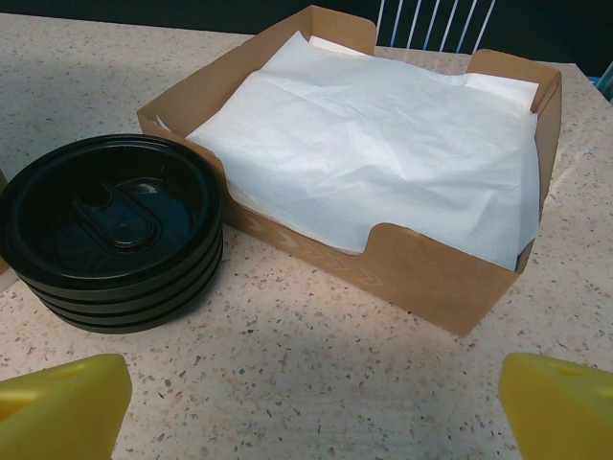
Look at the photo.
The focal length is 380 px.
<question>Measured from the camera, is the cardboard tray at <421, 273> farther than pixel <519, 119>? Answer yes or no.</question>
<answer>No</answer>
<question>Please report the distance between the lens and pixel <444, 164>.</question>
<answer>22.6 centimetres</answer>
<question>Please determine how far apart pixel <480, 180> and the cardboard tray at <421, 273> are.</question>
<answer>8.1 centimetres</answer>
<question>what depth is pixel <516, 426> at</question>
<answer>8.7 centimetres</answer>
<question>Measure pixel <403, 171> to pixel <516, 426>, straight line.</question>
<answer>15.8 centimetres</answer>
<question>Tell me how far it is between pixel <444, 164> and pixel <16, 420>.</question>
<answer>22.3 centimetres</answer>
